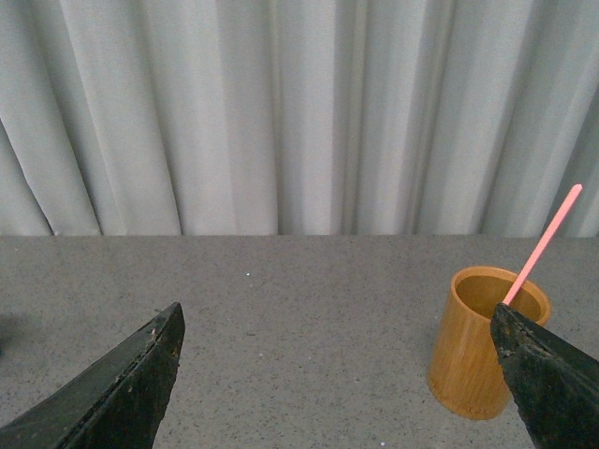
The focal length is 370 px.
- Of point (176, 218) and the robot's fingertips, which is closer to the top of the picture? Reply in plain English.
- Point (176, 218) is closer to the top edge than the robot's fingertips.
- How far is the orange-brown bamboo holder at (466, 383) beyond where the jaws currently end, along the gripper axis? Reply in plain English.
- The orange-brown bamboo holder lies ahead of the gripper tips, along the gripper axis, by 151 millimeters.
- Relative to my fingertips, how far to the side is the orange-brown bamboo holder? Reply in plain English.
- The side-to-side move that centers the gripper on the orange-brown bamboo holder is 147 millimeters to the right.
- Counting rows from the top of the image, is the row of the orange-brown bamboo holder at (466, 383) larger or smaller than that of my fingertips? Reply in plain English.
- The row number is larger for the orange-brown bamboo holder at (466, 383).
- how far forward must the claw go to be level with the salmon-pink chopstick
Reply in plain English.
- Moving straight along its axis, the tool tip reaches the level of the salmon-pink chopstick after 222 millimeters.
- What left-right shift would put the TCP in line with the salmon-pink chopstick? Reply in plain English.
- The left-right offset of the salmon-pink chopstick with respect to the end effector is 234 millimeters to the right.
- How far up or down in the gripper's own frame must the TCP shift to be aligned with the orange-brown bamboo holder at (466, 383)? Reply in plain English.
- The up/down move of the end effector in its own frame that lines it up with the orange-brown bamboo holder at (466, 383) is 227 millimeters down.
